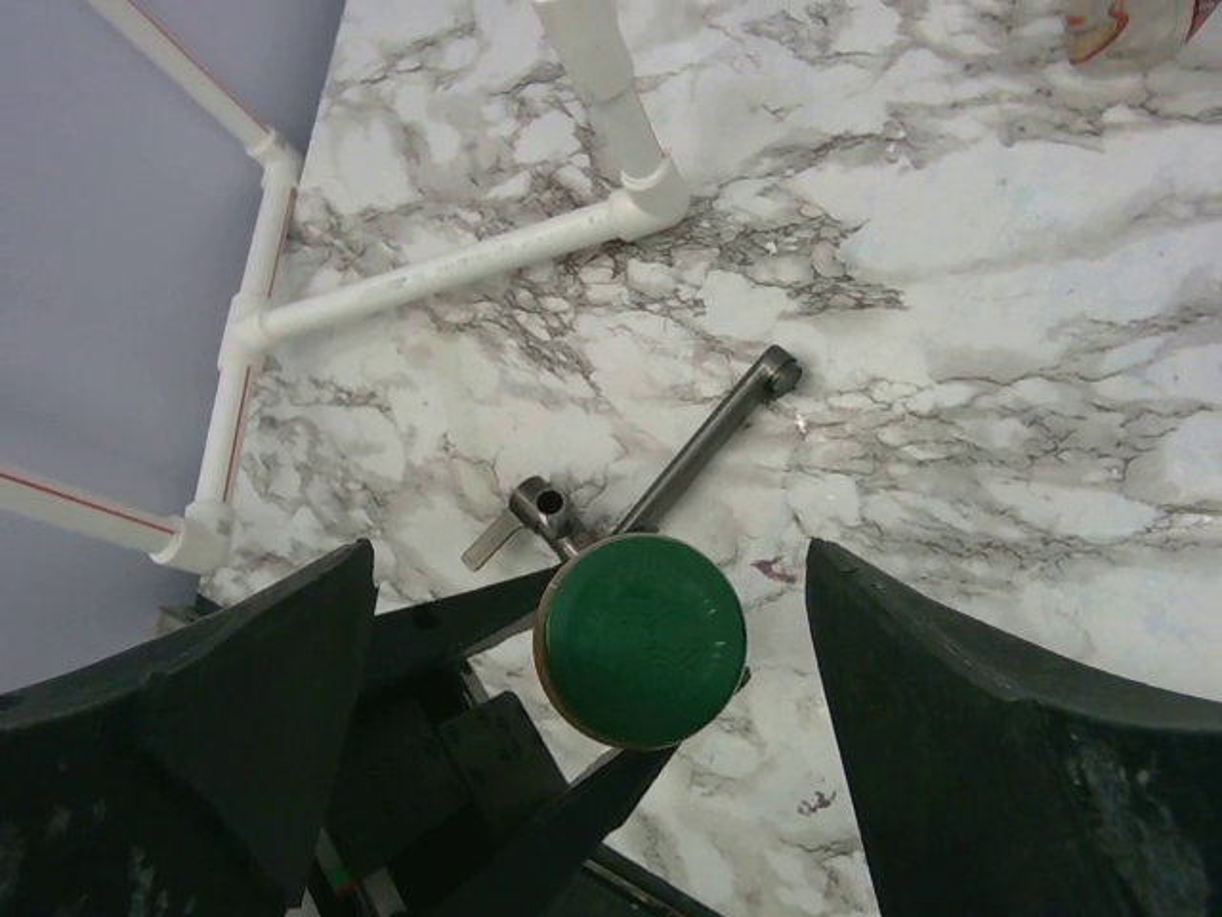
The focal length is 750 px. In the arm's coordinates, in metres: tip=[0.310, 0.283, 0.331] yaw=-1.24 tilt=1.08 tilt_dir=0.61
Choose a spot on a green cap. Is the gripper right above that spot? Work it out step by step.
Green cap: at (642, 629)
Where the gripper would land: (658, 562)
Error right in the image ≈ -0.004 m
Error up in the image ≈ -0.015 m
Image right, in the arm's axes = (cos(yaw), sin(yaw)) = (cos(-1.24), sin(-1.24)) = (0.325, -0.946)
Image up, in the arm's axes = (-sin(yaw), cos(yaw)) = (0.946, 0.325)
Move = error right * image right + error up * image up = -0.004 * (0.325, -0.946) + (-0.015) * (0.946, 0.325) = (-0.015, -0.001) m
Target = tip + move = (0.310, 0.283) + (-0.015, -0.001) = (0.295, 0.282) m
Distance to move = sqrt((-0.015)^2 + (-0.001)^2) = 0.015 m
Lined up (within 0.02 m)? 0.015 < 0.02, so yes
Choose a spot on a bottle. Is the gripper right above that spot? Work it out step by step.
Bottle: at (1127, 33)
Where the gripper would land: (658, 562)
Error right in the image ≈ 0.142 m
Error up in the image ≈ 0.255 m
Image right, in the arm's axes = (cos(yaw), sin(yaw)) = (cos(-1.24), sin(-1.24)) = (0.325, -0.946)
Image up, in the arm's axes = (-sin(yaw), cos(yaw)) = (0.946, 0.325)
Move = error right * image right + error up * image up = 0.142 * (0.325, -0.946) + 0.255 * (0.946, 0.325) = (0.287, -0.051) m
Target = tip + move = (0.310, 0.283) + (0.287, -0.051) = (0.597, 0.232) m
Distance to move = sqrt(0.287^2 + (-0.051)^2) = 0.291 m
Lined up (within 0.02 m)? 0.291 >= 0.02, so no
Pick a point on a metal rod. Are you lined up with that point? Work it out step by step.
Metal rod: at (774, 373)
Where the gripper would land: (658, 562)
Error right in the image ≈ -0.043 m (measured parallel to the ground, though from here the point appears right of the landing spot)
Error up in the image ≈ 0.111 m
Image right, in the arm's axes = (cos(yaw), sin(yaw)) = (cos(-1.24), sin(-1.24)) = (0.325, -0.946)
Image up, in the arm's axes = (-sin(yaw), cos(yaw)) = (0.946, 0.325)
Move = error right * image right + error up * image up = -0.043 * (0.325, -0.946) + 0.111 * (0.946, 0.325) = (0.091, 0.077) m
Target = tip + move = (0.310, 0.283) + (0.091, 0.077) = (0.401, 0.360) m
Distance to move = sqrt(0.091^2 + 0.077^2) = 0.119 m
Lined up (within 0.02 m)? 0.119 >= 0.02, so no
